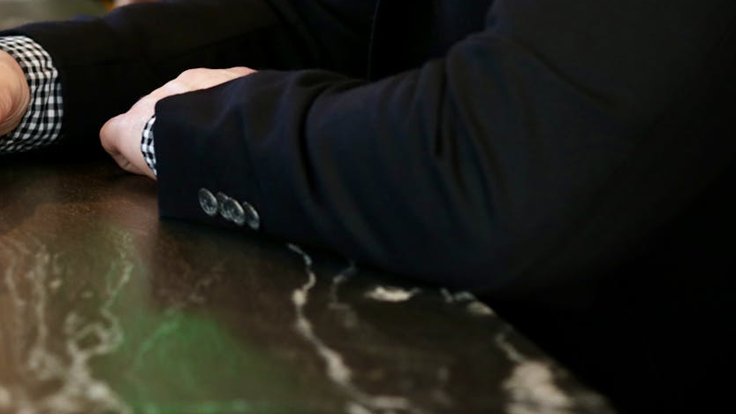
Does pixel [544, 69] appear closer to the camera than pixel [728, 241] in this picture?

yes

Does pixel [368, 272] appear closer to the camera than the gingham shirt cuff at [40, 95] in this picture?

yes

What's the camera's distance to pixel [373, 133], in meters? Number only.

0.838

What's the 3D distance the gingham shirt cuff at [40, 95] to pixel [368, 272], in meters? Number only.

0.265

Report the point-to-point distance between pixel [373, 133] and pixel [544, 69]. In meters, please. Number only.

0.077

